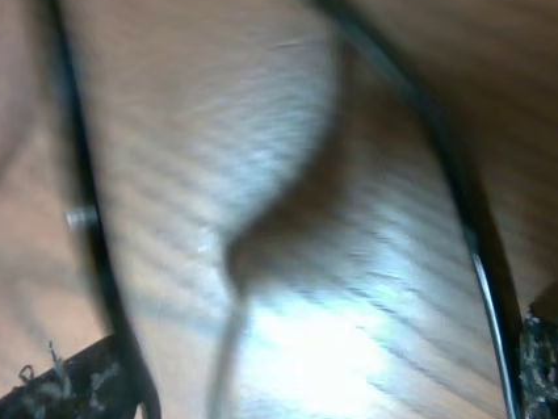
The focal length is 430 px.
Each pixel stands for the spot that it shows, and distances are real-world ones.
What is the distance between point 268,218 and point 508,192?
55mm

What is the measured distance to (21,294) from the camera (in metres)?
0.159

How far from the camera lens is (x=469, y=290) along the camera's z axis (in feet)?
0.301

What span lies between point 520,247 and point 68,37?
0.118 m

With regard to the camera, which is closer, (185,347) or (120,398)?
(120,398)

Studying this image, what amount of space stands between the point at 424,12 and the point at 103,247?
10.9 cm

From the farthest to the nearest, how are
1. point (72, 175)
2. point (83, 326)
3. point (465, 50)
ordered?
point (83, 326) → point (72, 175) → point (465, 50)

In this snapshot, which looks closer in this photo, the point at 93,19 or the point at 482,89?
the point at 482,89

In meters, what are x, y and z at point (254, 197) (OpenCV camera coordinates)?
(-0.006, -0.003, 0.106)

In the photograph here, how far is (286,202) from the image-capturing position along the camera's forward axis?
0.339 ft

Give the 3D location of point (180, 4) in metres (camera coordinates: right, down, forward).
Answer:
(-0.021, -0.045, 0.097)

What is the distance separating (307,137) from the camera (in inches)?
3.75

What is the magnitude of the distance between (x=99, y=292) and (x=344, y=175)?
9.3cm

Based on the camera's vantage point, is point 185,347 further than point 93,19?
Yes

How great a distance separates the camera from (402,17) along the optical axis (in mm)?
79

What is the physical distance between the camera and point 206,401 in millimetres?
140

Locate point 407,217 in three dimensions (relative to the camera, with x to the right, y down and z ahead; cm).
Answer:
(2.9, 0.2, 9.2)

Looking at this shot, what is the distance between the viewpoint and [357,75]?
0.086 metres

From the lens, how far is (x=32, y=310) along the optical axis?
160 millimetres

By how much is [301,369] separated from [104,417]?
0.172 feet

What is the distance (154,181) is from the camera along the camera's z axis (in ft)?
0.385

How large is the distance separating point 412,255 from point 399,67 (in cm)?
4.1

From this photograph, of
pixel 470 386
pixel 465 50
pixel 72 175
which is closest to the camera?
pixel 465 50
